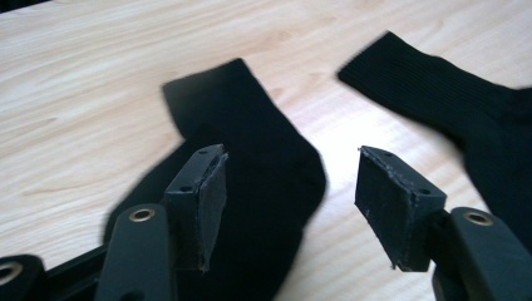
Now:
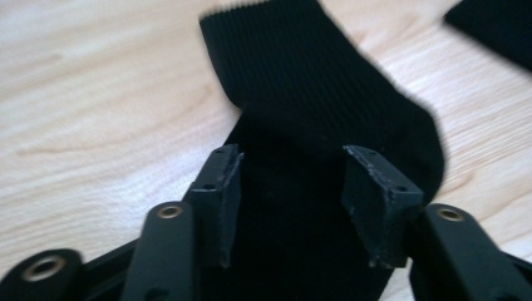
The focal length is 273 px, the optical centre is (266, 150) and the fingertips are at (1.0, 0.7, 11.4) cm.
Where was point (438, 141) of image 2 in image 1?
[322, 170]
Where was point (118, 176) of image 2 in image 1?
[102, 204]
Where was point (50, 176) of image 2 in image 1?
[50, 209]
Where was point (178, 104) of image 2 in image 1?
[147, 149]
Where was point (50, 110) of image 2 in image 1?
[47, 160]
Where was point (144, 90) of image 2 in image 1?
[121, 140]
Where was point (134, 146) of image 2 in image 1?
[114, 182]
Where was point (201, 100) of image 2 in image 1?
[164, 145]
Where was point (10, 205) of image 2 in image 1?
[18, 233]
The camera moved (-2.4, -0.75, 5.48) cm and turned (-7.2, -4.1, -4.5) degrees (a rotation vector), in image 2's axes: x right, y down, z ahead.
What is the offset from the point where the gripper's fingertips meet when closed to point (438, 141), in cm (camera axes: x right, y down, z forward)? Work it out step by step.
Same point in image 1: (322, 170)
Lens distortion: small
Without the rotation = (322, 170) rotated by (7.2, 4.1, 4.5) degrees = (342, 141)
Shift in x = 342 - 438 = -96 px
Pixels from centre = 342 - 266 = 76 px
Depth = (focal length * move right - pixels from centre * move ahead) / shift = (273 * (-2.4) - 76 * 5.48) / (-96) = (-655.2 - 416.48) / (-96) = -1071.68 / (-96) = 11.2 cm
Right of the camera = (x - centre x) * depth / focal length = (438 - 266) * 11.2 / 273 = 7.1 cm
Down from the camera = (y - centre y) * depth / focal length = (141 - 150) * 11.2 / 273 = -0.4 cm
From the fingertips = (right, down, depth) - fingertips = (7.1, -0.4, 11.2) - (1.0, 0.7, 11.4) = (6.1, -1.1, -0.2) cm
Between the fingers? no
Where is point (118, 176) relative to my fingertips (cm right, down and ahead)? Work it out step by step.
Same point in image 1: (102, 204)
Lens distortion: small
Without the rotation = (102, 204) rotated by (7.2, 4.1, 4.5) degrees = (127, 156)
Shift in y = 156 - 176 = -20 px
Pixels from centre = 156 - 150 = 6 px
Depth = (focal length * move down - pixels from centre * move ahead) / shift = (273 * (-0.75) - 6 * 5.48) / (-20) = (-204.75 - 32.88) / (-20) = -237.63 / (-20) = 11.9 cm
Right of the camera = (x - centre x) * depth / focal length = (118 - 266) * 11.9 / 273 = -6.5 cm
Down from the camera = (y - centre y) * depth / focal length = (176 - 150) * 11.9 / 273 = 1.1 cm
From the fingertips = (right, down, depth) - fingertips = (-6.5, 1.1, 11.9) - (1.0, 0.7, 11.4) = (-7.5, 0.4, 0.5) cm
Between the fingers? no
